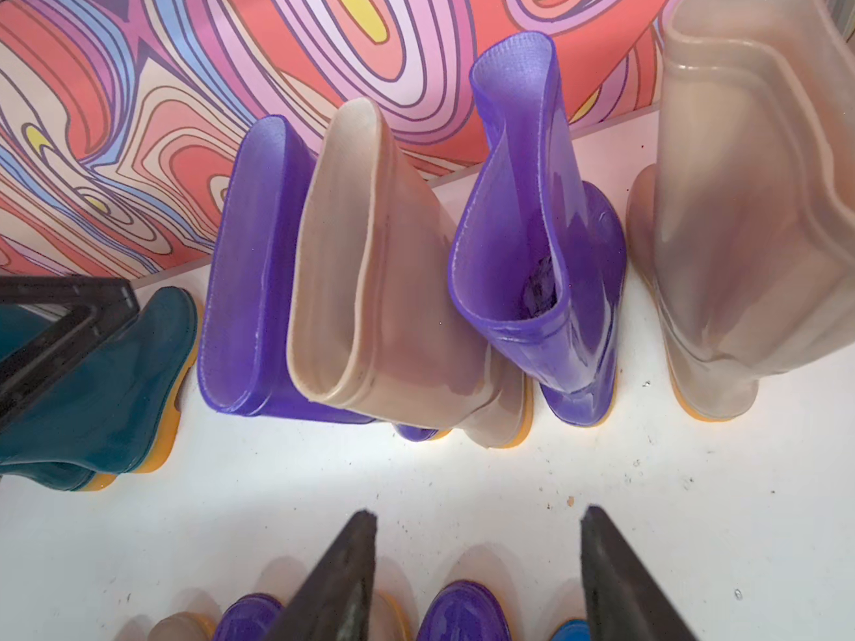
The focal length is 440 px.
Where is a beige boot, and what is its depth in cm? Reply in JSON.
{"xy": [802, 223], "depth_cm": 15.9}
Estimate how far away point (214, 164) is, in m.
0.591
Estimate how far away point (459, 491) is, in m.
0.410
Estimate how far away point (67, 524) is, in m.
0.546
